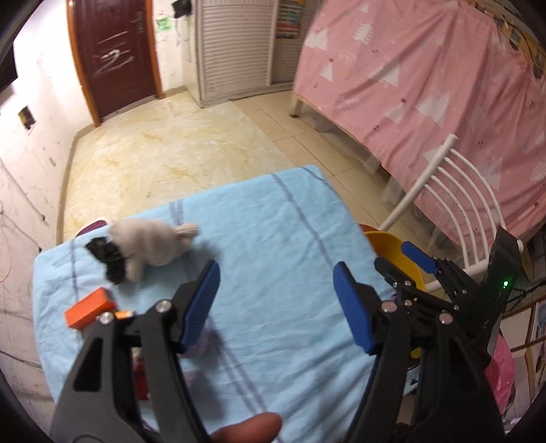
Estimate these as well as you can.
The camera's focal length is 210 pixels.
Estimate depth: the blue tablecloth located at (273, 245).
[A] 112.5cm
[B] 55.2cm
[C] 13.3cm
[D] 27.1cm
[D]
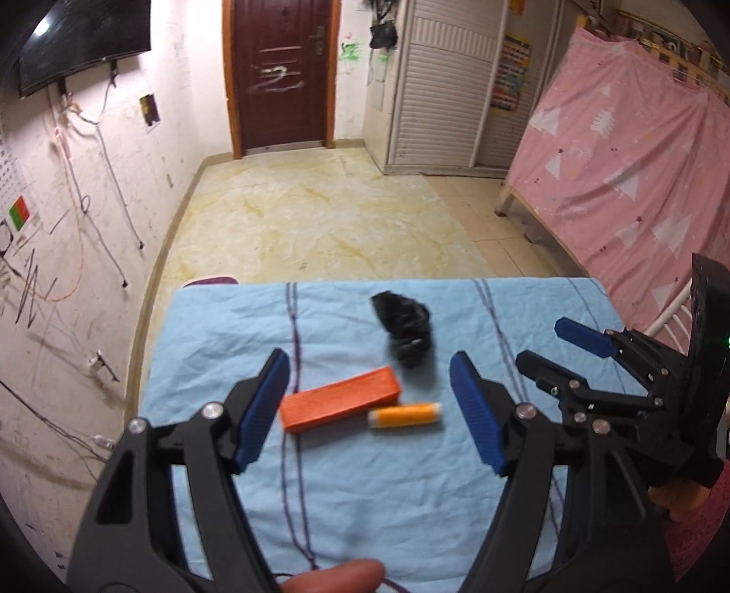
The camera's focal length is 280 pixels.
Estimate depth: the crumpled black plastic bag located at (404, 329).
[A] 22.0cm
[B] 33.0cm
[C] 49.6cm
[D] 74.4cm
[A]
